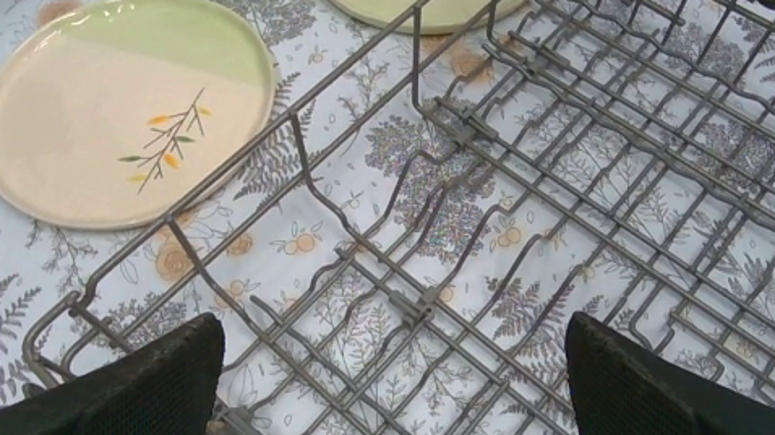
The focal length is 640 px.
If the cream plate at pixel [143, 88] gets towed away from the middle of the image, which side goes last, left or right?
Answer:
right
Turned upside down by a half turn, would the image show the rack at pixel [665, 150] in its right half?
Answer:
no
